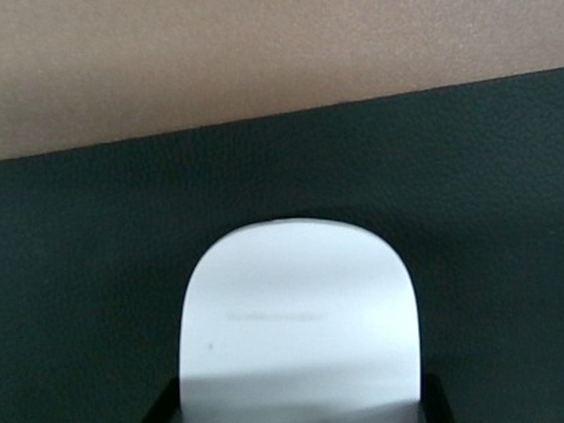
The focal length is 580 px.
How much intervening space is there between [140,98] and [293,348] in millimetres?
73

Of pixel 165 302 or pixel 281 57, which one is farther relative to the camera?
pixel 165 302

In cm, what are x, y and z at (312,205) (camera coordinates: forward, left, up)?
(15.1, -0.8, 0.2)

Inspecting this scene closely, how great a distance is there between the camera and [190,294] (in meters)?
0.146

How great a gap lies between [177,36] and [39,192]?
5.5 cm

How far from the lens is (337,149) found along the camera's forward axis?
0.479ft

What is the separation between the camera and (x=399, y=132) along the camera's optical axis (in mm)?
144

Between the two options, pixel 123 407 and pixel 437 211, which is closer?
pixel 437 211

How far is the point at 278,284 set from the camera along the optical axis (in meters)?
0.144

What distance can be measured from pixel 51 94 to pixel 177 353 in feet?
0.254

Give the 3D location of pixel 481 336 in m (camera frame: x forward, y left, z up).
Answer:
(0.161, -0.057, -0.036)

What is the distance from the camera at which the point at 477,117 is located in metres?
0.141

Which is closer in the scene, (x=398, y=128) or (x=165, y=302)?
(x=398, y=128)

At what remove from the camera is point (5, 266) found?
0.162 metres

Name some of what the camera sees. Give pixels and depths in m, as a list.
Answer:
- mouse [300, 343]: 0.146 m

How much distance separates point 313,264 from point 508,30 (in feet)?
0.246

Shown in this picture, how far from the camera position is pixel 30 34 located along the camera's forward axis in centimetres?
14.3

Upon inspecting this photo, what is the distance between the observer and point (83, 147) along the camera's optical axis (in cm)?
15.1
